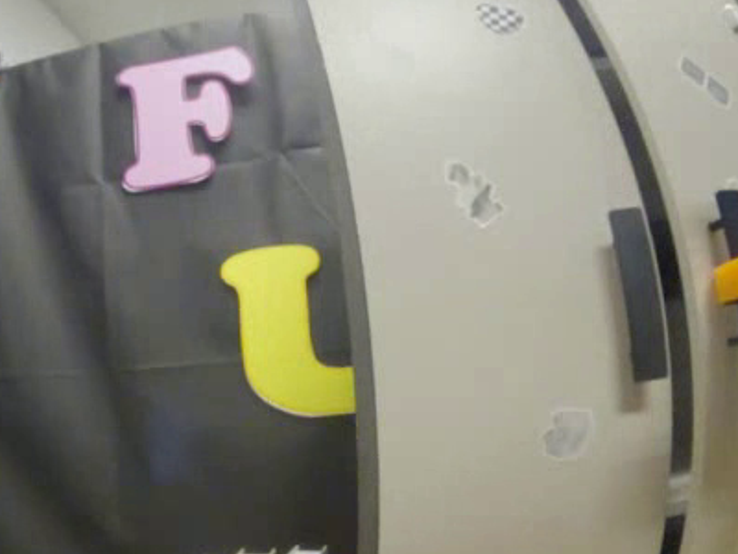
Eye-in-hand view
In this image, which is closer: the point at (24, 170) or the point at (451, 287)? Answer: point at (451, 287)
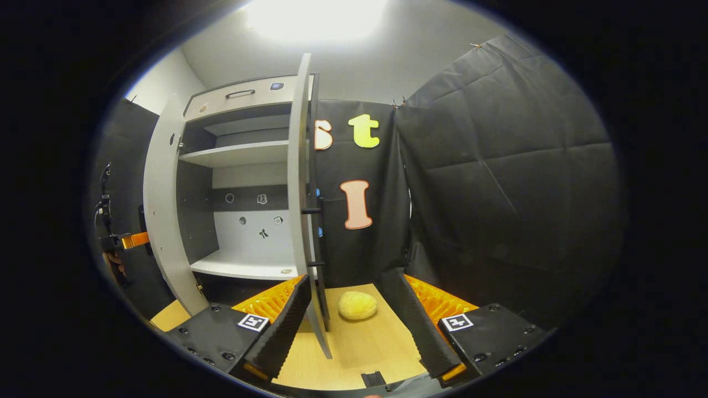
In this image, which is closer: the point at (220, 263) or the point at (392, 318)? Answer: point at (220, 263)
